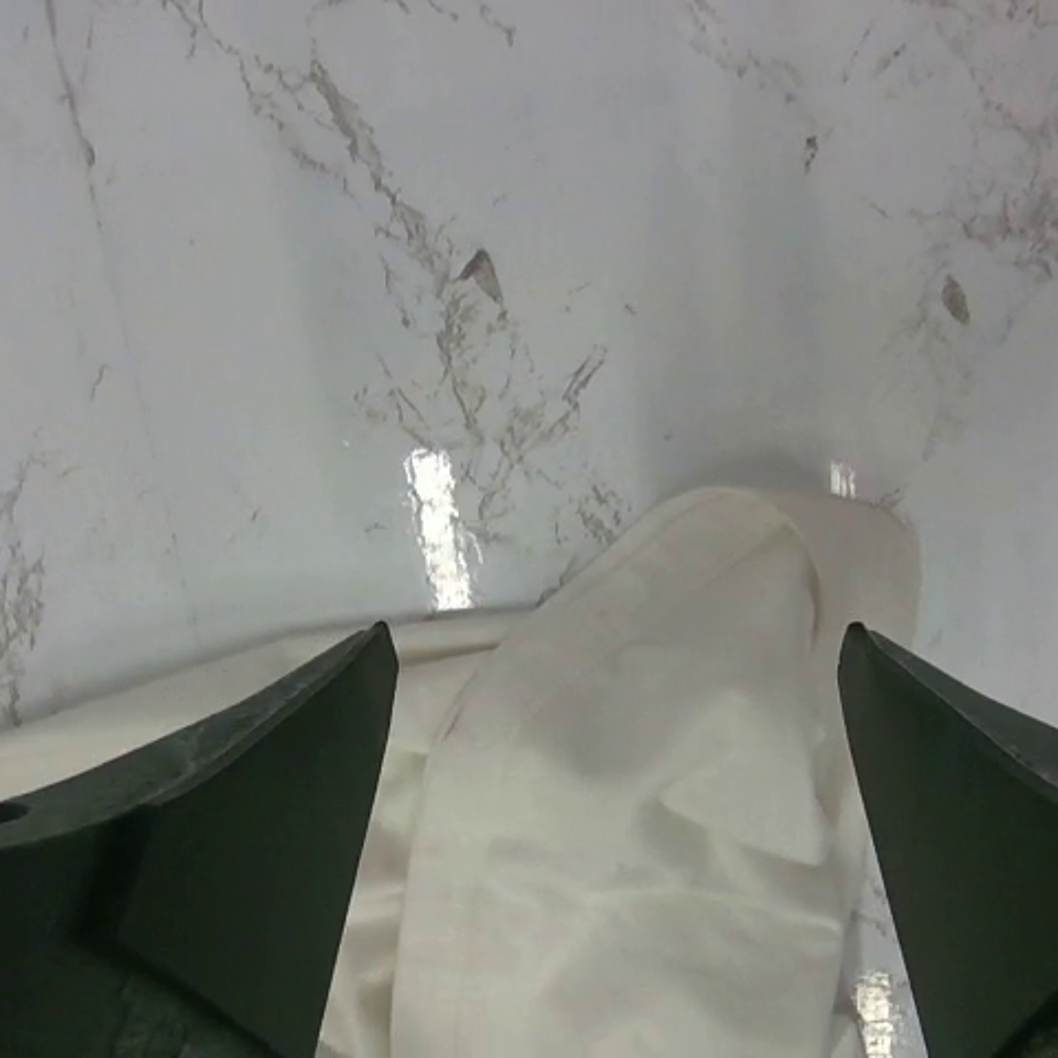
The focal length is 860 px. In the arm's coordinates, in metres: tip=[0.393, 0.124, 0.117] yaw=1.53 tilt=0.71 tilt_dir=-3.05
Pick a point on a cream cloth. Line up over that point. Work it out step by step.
Cream cloth: at (624, 915)
Going straight down, the gripper lands at: (655, 543)
Gap right in the image ≈ -0.010 m
Gap up in the image ≈ -0.122 m
Image right, in the arm's axes = (cos(yaw), sin(yaw)) = (cos(1.53), sin(1.53)) = (0.041, 0.999)
Image up, in the arm's axes = (-sin(yaw), cos(yaw)) = (-0.999, 0.041)
Move = gap right * image right + gap up * image up = -0.010 * (0.041, 0.999) + (-0.122) * (-0.999, 0.041) = (0.121, -0.015) m
Target = tip + move = (0.393, 0.124) + (0.121, -0.015) = (0.514, 0.109) m
Length of the move = sqrt(0.121^2 + (-0.015)^2) = 0.122 m
Lined up already (within 0.02 m)? 0.122 >= 0.02, so no
